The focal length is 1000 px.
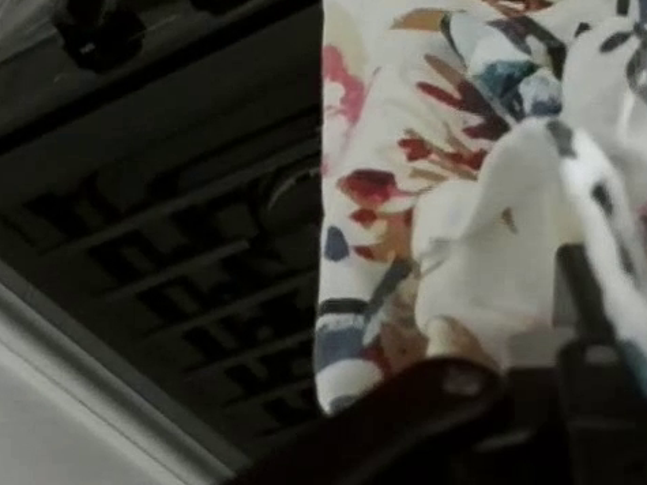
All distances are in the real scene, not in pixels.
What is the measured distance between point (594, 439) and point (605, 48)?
69 mm

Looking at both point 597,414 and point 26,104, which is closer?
point 597,414

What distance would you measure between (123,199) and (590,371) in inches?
23.00

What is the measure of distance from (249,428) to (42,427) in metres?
0.16

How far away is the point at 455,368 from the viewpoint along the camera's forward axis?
0.12 meters

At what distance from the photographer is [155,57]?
0.61 meters

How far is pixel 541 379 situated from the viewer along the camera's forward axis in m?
0.13

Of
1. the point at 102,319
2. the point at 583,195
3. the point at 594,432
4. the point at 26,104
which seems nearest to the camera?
the point at 594,432

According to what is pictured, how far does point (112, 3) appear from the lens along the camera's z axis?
26.60 inches

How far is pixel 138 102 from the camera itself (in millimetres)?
607

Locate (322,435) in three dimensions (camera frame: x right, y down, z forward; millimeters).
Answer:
(0, 21, 112)

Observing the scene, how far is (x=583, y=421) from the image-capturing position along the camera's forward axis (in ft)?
0.35

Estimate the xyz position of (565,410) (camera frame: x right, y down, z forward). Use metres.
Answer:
(0.028, 0.019, 0.112)

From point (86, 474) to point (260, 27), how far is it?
0.41 m

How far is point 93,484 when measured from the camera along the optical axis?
82.2 cm

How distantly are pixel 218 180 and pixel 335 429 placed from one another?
55.4cm

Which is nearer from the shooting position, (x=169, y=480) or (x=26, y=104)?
(x=26, y=104)

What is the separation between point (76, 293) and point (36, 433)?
13.5 cm

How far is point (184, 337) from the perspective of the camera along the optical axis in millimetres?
768

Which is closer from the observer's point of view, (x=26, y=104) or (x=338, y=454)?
(x=338, y=454)

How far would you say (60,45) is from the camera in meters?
0.72

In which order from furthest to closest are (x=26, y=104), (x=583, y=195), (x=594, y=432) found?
(x=26, y=104) → (x=583, y=195) → (x=594, y=432)

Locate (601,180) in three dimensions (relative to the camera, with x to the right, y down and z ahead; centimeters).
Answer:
(4.0, -0.9, 13.9)
